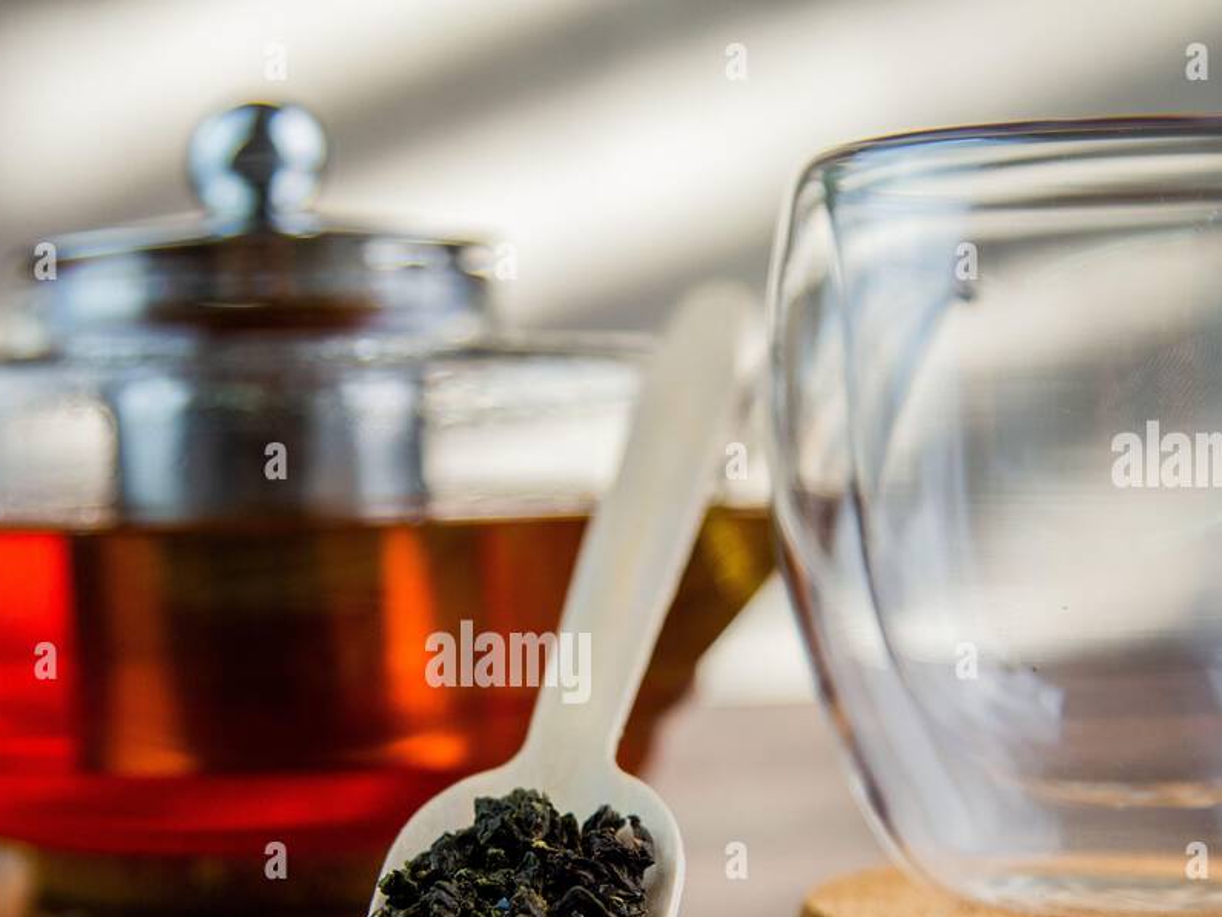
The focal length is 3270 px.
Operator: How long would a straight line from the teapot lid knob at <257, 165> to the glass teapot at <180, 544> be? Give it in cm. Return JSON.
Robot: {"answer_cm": 6.6}
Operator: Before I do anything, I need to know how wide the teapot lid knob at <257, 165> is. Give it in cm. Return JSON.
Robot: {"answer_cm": 2.3}
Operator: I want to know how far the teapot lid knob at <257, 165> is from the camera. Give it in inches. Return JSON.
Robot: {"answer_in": 20.1}
